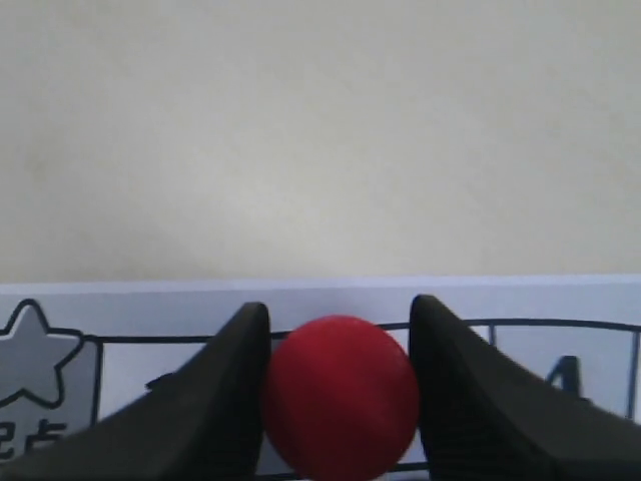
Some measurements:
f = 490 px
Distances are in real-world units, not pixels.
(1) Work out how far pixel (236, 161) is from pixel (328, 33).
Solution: approx 65 millimeters
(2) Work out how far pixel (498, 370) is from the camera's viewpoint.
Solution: It's 81 millimeters away.
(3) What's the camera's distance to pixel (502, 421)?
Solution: 65 millimeters or so.
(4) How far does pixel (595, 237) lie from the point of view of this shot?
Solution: Looks like 183 millimeters.
